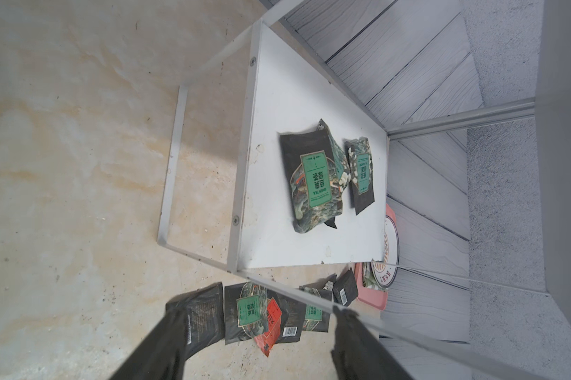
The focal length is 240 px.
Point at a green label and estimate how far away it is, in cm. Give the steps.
Position in the image: (315, 169)
Endpoints: (312, 153), (322, 204)
Apparent size = √((322 - 312)² + (204 - 153)²) = 52 px
True size ≈ 4.8 cm
Distance from the camera = focal length × true size / apparent size = 240 × 4.8 / 52 = 22.2 cm
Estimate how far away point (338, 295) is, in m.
0.55
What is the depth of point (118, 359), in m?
0.26
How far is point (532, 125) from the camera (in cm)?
63.1
